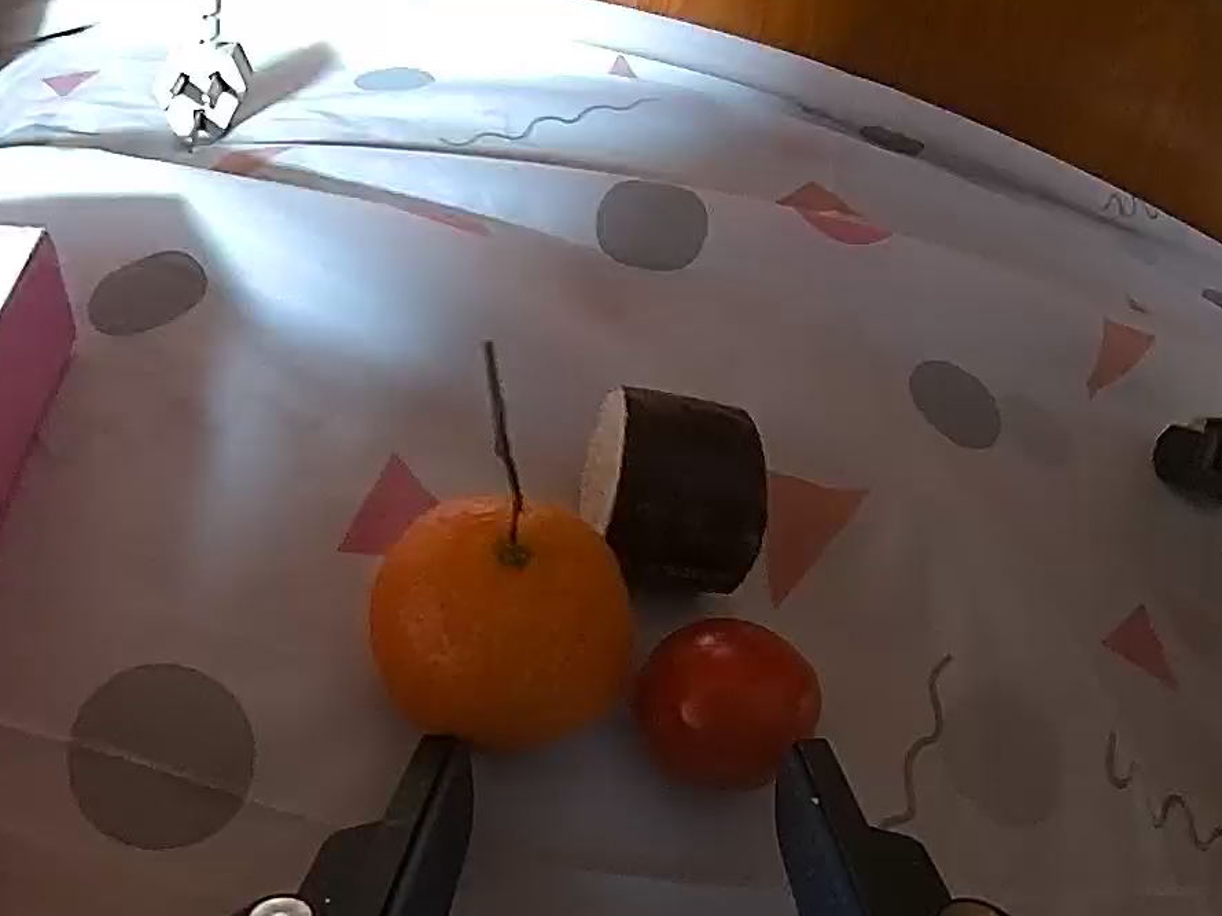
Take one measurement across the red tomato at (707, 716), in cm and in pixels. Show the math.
True size ≈ 2.8 cm
Edge pixels: (659, 767), (783, 639)
Size in pixels = √((783 - 659)² + (767 - 639)²) = 178 px
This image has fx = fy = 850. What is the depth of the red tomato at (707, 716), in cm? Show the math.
Depth = focal length × true size / size in pixels = 850 × 2.8 / 178 = 13.4 cm
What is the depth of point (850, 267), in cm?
22.9
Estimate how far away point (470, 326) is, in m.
0.19
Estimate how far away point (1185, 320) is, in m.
0.31
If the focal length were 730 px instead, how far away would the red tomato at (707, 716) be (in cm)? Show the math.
Depth = focal length × true size / size in pixels = 730 × 2.8 / 178 = 11.5 cm
